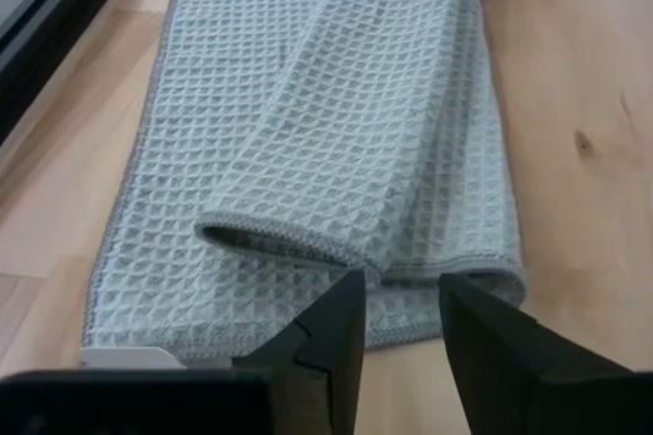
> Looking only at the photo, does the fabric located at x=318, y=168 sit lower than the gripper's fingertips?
no
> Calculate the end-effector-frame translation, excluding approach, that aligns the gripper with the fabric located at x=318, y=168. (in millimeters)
28 millimeters left, then 23 millimeters up
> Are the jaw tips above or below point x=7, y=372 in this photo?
above
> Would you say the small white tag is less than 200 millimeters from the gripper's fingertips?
yes
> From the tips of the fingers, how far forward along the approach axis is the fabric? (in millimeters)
49 millimeters
